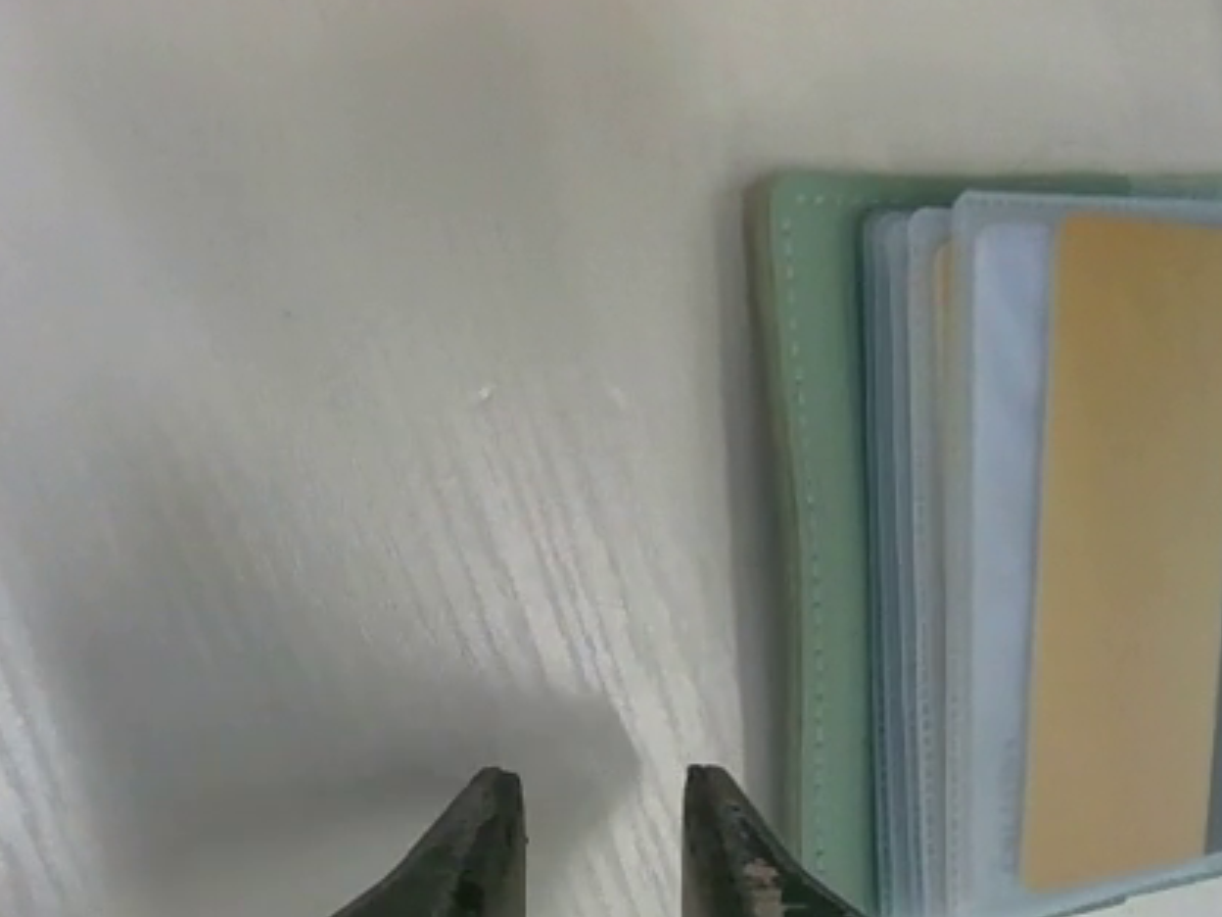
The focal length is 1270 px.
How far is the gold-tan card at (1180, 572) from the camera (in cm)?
17.0
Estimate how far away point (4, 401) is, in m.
0.131
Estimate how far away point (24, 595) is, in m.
0.134
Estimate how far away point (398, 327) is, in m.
0.143
